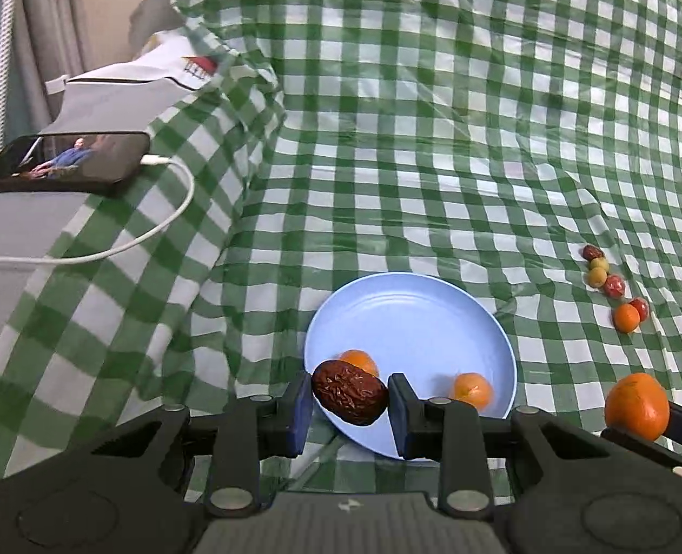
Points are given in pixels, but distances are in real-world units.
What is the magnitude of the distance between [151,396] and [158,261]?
0.117m

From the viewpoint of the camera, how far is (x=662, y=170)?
0.584 m

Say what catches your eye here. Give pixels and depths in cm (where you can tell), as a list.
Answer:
- black phone [67, 162]: 27.4 cm
- light blue plate [418, 313]: 41.1 cm
- wrinkled brown date [349, 399]: 12.9 cm
- white cable [136, 242]

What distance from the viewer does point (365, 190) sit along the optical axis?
55.0 cm

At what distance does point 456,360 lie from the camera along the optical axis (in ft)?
1.234

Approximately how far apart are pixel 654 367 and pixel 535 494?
487 mm

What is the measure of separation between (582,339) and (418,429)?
1.331ft

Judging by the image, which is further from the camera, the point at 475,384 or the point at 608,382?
the point at 608,382

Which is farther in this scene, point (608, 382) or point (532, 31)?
point (532, 31)

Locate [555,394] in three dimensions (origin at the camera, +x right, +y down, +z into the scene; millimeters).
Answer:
(221, 121, 358)

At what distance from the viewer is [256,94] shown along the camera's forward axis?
19.27 inches

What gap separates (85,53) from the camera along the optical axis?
28.38 inches

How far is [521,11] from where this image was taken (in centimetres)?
51.6

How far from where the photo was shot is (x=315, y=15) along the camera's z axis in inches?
20.83

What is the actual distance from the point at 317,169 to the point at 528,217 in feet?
1.039

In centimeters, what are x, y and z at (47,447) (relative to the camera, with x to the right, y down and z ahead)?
(-16.2, 9.3, 16.2)

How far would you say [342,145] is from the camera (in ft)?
2.011
